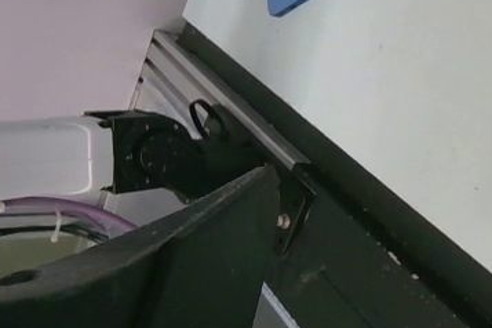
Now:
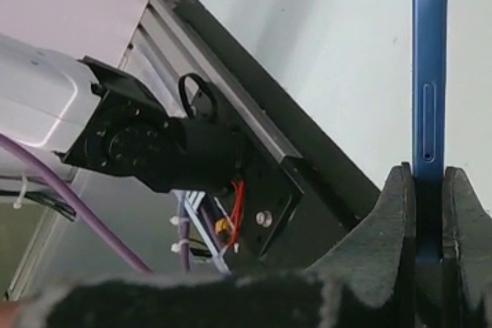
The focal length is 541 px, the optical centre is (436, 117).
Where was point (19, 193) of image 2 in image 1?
[55, 227]
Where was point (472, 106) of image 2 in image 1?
[453, 99]
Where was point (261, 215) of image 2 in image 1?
[280, 218]
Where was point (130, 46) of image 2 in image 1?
[140, 79]
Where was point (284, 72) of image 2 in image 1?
[286, 87]
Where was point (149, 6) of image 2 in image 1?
[153, 41]
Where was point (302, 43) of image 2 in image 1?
[298, 60]
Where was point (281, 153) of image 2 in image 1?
[291, 161]
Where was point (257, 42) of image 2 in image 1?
[257, 63]
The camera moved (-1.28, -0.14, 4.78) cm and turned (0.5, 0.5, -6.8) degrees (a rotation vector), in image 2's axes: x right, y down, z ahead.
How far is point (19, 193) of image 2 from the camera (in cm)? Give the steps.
Same point in image 1: (55, 227)
Lens distortion: too large to triangulate
Depth ≈ 67.8 cm
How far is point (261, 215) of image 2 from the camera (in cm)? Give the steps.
Same point in image 1: (280, 218)
Lens distortion: small
With the camera's turn undone = (280, 218) rotated by (-0.5, -0.5, 6.8) degrees = (263, 204)
Parallax in y = 204 − 215 = -11 px
Pixels from centre = 204 − 117 = 87 px
Depth = (focal length × move down − pixels from centre × move ahead) ÷ parallax = (541 × (-0.14) − 87 × 4.78) ÷ (-11) = (-75.74 − 415.86) ÷ (-11) = -491.6 ÷ (-11) = 44.7 cm
